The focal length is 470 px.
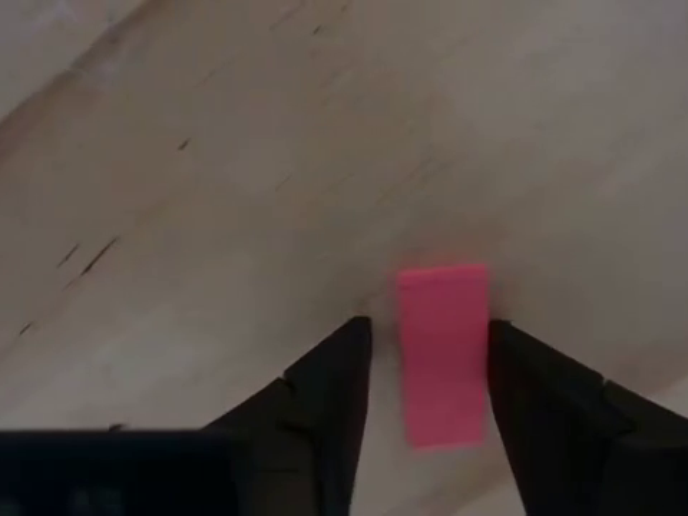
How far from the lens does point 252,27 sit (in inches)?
3.16

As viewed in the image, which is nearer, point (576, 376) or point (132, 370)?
point (576, 376)

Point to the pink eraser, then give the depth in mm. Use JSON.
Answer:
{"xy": [440, 353], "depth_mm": 96}

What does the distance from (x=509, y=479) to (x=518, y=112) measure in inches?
3.34

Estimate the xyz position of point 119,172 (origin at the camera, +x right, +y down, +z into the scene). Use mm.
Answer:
(-41, -16, 89)

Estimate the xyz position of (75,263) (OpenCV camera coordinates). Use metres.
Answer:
(-0.052, 0.001, 0.096)

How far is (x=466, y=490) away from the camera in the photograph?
4.31 inches

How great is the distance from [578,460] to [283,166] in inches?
2.67

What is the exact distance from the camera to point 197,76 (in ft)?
0.273

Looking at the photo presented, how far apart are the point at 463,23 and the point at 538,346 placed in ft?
0.194

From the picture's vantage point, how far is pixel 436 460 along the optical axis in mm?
107

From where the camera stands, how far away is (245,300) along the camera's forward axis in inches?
3.79

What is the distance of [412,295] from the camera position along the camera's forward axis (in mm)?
93

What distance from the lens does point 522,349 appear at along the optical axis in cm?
8.2

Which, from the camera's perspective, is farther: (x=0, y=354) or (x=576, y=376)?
(x=0, y=354)

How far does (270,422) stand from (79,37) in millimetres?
71

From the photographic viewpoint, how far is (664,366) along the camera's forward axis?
0.096 meters
